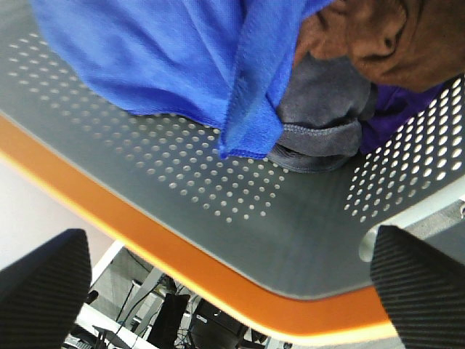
the towel at (x=146, y=59) separation from fingertips - 21.0 centimetres
distance, fingertips to the basket at (x=182, y=211) - 15.0 centimetres
